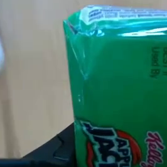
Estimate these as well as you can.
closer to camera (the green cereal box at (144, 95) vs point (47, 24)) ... the green cereal box at (144, 95)
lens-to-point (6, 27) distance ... 246 mm
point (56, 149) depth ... 66 mm
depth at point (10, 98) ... 263 mm
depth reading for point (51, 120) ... 264 mm
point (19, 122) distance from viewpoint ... 269 mm
